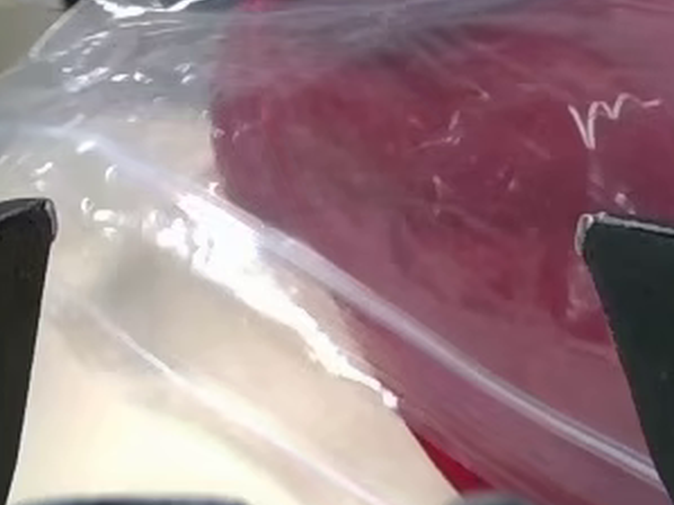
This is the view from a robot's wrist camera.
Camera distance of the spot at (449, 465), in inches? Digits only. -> 8
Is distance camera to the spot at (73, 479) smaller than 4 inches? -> No.
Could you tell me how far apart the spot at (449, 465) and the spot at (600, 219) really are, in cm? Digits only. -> 12
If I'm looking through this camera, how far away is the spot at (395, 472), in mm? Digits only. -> 215
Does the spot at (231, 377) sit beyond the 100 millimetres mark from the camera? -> Yes.
